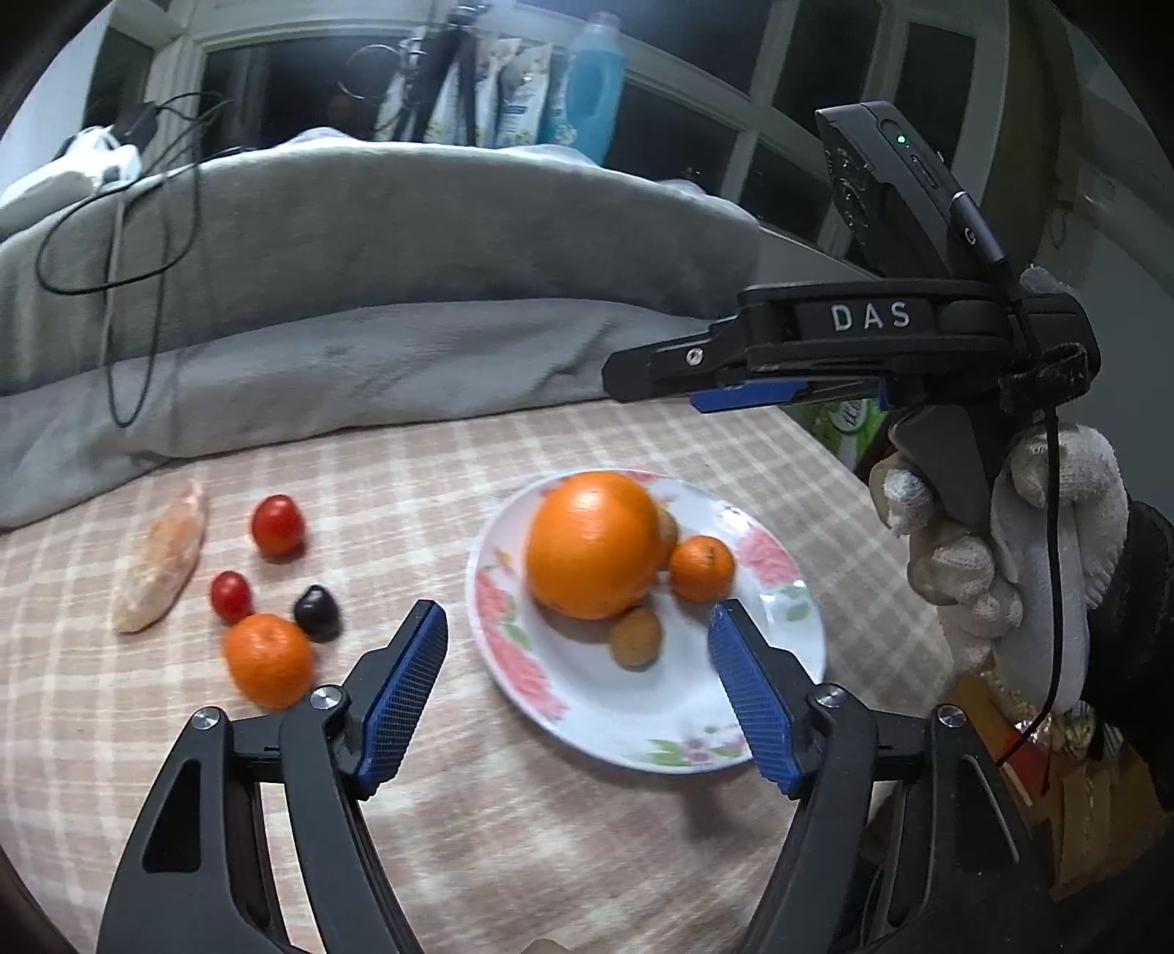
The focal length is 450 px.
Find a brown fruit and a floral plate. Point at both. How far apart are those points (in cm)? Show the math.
Brown fruit: at (633, 641), depth ≈ 19.2 cm
Floral plate: at (666, 717), depth ≈ 17.6 cm
Difference across the image ≈ 3.5 cm
Depth difference = 19.2 - 17.6 = 1.6 cm
Distance = sqrt(difference across the image^2 + depth difference^2) = sqrt(3.5^2 + 1.6^2) = 3.8 cm
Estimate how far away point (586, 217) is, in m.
0.328
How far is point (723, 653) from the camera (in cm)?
10.6
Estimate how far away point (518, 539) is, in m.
0.222
